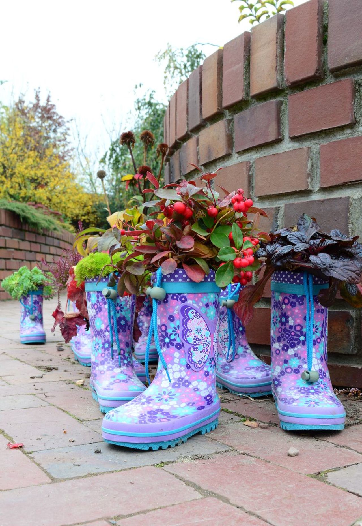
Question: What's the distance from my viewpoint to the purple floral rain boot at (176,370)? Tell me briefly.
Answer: The depth is 0.855 meters.

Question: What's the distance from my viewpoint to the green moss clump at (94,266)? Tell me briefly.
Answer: The depth is 1.004 meters.

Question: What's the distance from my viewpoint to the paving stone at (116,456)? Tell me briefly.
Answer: The depth is 0.787 meters.

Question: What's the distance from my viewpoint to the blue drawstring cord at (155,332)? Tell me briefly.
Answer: The depth is 0.865 meters.

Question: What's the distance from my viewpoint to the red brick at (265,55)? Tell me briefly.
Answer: The depth is 1.011 meters.

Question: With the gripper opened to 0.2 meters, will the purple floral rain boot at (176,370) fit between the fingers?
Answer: yes

